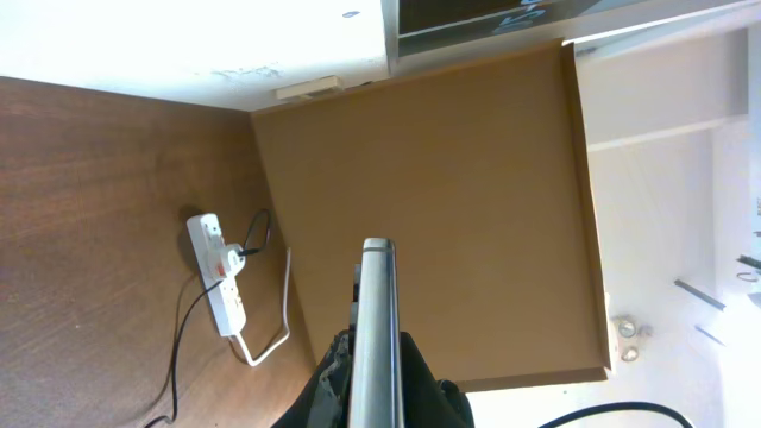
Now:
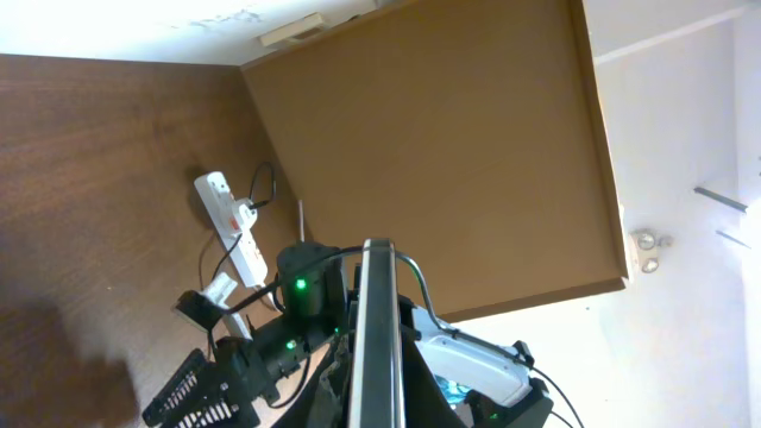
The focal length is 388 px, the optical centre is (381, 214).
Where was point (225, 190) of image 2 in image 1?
[216, 233]
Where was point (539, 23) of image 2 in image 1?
[539, 111]
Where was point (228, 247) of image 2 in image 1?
[207, 287]
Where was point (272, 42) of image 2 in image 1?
[286, 96]
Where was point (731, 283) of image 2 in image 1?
[710, 382]
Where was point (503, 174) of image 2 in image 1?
[494, 248]
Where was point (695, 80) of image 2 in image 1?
[676, 178]
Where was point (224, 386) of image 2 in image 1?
out of view
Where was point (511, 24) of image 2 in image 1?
[514, 109]
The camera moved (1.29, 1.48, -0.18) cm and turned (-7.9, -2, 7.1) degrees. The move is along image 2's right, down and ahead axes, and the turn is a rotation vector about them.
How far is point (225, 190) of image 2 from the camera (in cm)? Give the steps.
In image 1: (216, 233)
Lens distortion: small
With the camera's turn undone = (216, 233) rotated by (7.9, 2, -7.1) degrees = (232, 199)
Parallax in y = 199 - 190 = 9 px, too small to triangulate
Depth ≈ 65.2 cm
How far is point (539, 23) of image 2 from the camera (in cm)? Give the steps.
In image 1: (539, 111)
Lens distortion: small
With the camera's turn undone = (539, 111) rotated by (7.9, 2, -7.1) degrees = (545, 28)
Parallax in x = 545 - 539 = 6 px, too small to triangulate
Depth ≈ 85.4 cm
